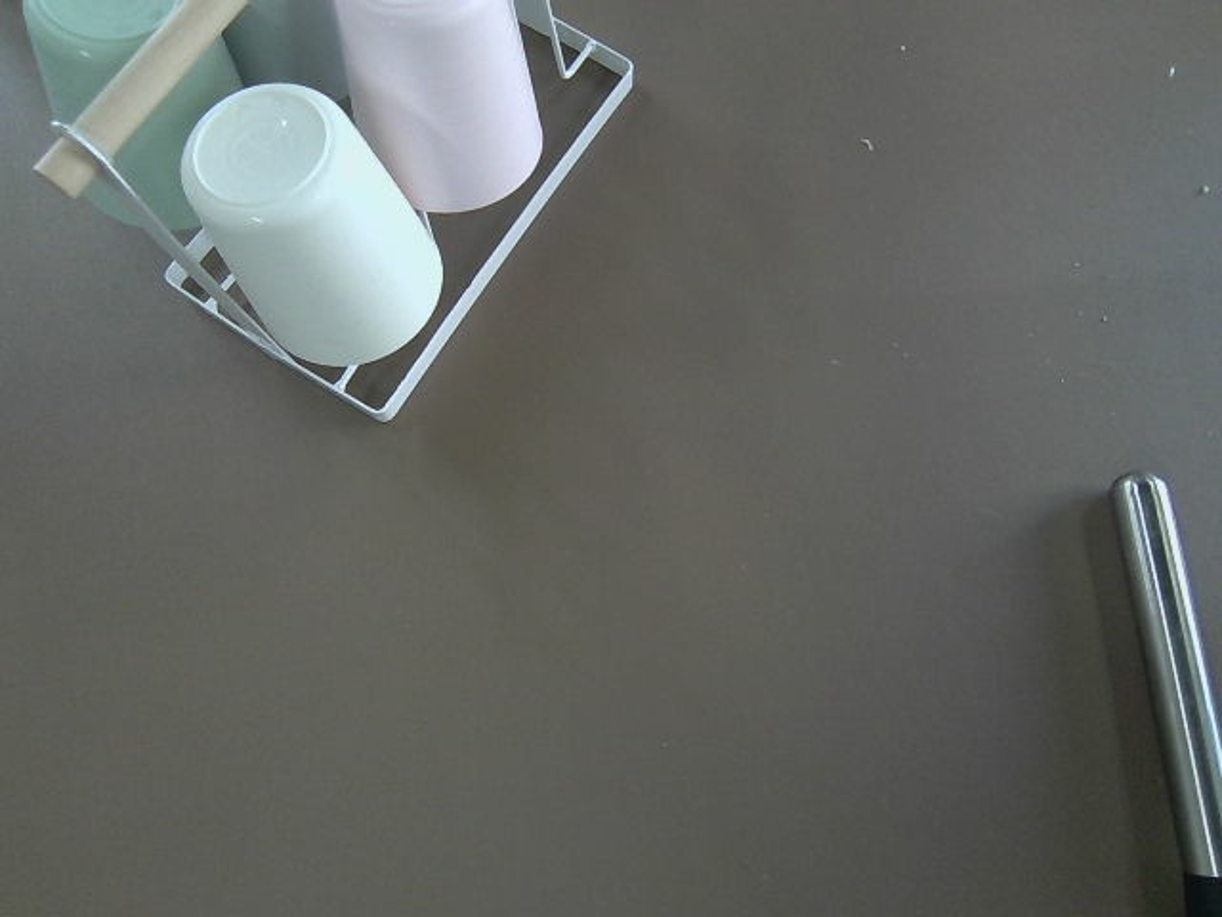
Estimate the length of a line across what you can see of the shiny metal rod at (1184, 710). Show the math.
Real size ≈ 17.3 cm
Edges: (1140, 474), (1216, 878)
Size in pixels = sqrt((1216 - 1140)^2 + (878 - 474)^2) = 411 px
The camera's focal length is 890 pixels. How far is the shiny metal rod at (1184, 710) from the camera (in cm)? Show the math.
Depth = focal length * real size / size in pixels = 890 * 17.3 / 411 = 37.5 cm
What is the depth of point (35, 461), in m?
0.425
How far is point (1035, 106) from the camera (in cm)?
47.5
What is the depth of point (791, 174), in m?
0.465
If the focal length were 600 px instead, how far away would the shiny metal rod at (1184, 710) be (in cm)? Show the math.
Depth = focal length * real size / size in pixels = 600 * 17.3 / 411 = 25.3 cm
